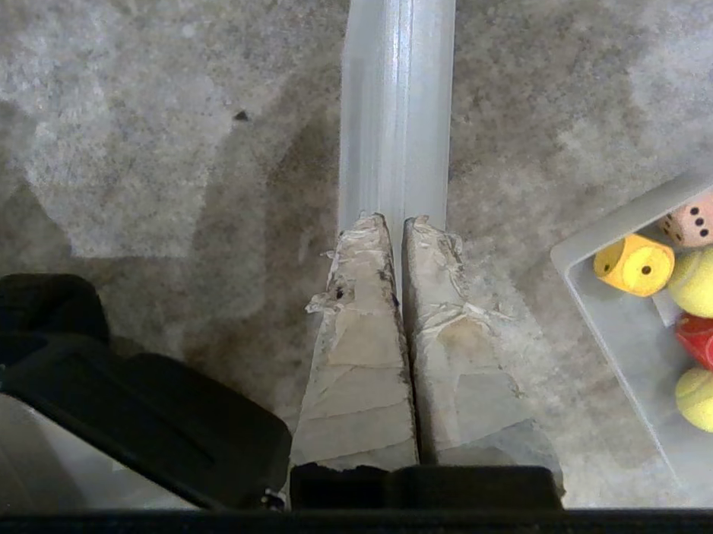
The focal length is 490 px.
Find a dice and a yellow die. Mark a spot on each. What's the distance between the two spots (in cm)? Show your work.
Dice: at (696, 225), depth ≈ 41.7 cm
Yellow die: at (635, 261), depth ≈ 42.7 cm
Gap in the image plane ≈ 5.7 cm
Depth gap = 42.7 − 41.7 = 1.0 cm
Straight-line distance = √(gap in the image plane² + depth gap²) = √(5.7² + 1.0²) = 5.8 cm
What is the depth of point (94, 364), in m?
0.342
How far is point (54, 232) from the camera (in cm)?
50.4
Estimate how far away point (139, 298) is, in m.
0.517
